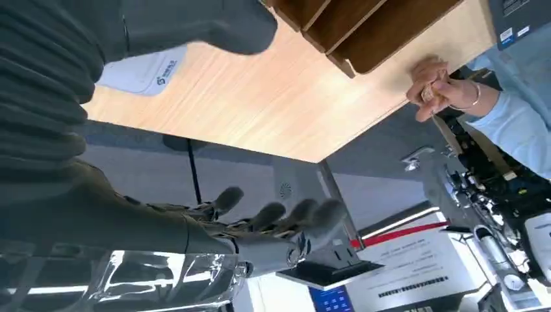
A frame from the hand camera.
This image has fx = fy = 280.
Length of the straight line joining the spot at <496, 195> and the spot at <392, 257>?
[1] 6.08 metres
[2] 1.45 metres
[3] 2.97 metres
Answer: [1] 6.08 metres
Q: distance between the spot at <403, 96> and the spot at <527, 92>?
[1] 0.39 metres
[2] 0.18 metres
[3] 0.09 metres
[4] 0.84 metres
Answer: [1] 0.39 metres
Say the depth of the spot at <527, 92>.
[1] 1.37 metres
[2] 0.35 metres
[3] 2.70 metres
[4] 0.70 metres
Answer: [4] 0.70 metres
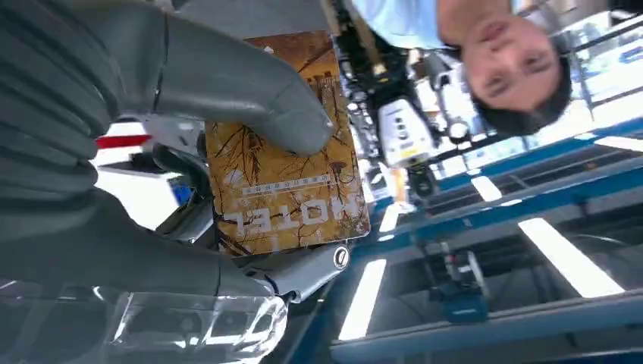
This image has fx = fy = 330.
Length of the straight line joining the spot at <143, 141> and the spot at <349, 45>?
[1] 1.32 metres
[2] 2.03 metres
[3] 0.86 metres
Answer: [1] 1.32 metres
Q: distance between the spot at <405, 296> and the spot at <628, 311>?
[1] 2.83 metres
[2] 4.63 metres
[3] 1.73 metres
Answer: [3] 1.73 metres
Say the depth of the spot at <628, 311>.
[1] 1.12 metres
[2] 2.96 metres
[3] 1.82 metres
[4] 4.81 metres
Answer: [3] 1.82 metres
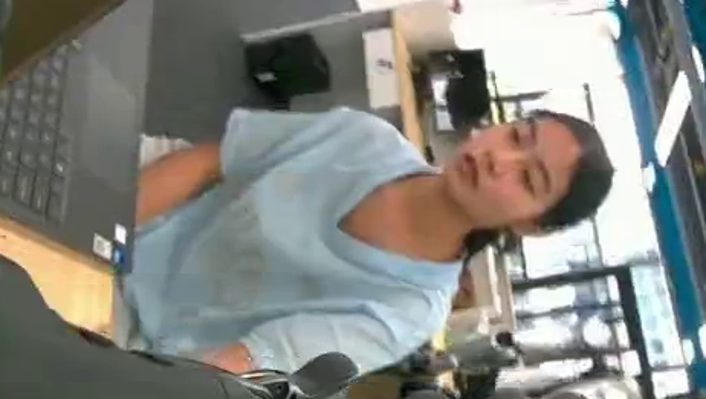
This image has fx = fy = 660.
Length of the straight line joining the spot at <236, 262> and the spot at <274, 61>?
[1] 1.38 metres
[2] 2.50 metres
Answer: [2] 2.50 metres
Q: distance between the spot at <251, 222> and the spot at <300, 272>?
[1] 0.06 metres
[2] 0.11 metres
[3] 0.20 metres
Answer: [2] 0.11 metres
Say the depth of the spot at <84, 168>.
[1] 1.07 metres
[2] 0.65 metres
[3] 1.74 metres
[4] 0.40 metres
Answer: [2] 0.65 metres
